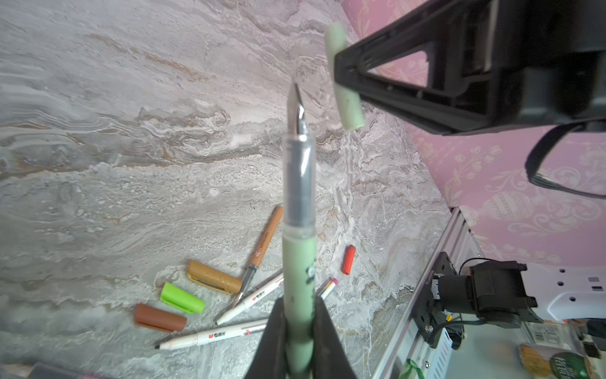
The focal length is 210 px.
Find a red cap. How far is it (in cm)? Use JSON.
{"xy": [350, 254], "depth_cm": 33.3}
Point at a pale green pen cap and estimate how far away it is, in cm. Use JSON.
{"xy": [335, 38], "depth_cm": 12.5}
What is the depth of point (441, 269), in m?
0.467
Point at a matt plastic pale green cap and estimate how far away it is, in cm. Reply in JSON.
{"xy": [173, 296], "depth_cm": 19.5}
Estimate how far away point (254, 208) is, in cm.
27.6
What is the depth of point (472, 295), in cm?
37.3
